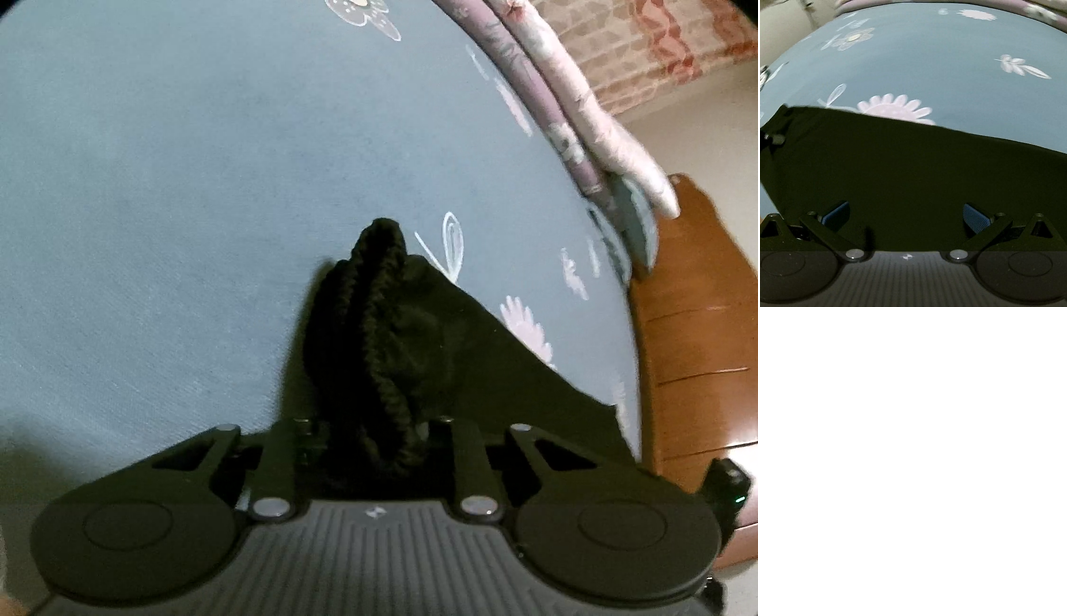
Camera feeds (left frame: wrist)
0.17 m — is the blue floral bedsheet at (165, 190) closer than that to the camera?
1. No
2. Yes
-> 2
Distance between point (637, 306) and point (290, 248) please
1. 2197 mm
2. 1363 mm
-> 2
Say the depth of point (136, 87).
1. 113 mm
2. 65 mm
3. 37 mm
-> 1
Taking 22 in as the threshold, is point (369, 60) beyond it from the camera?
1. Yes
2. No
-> 2
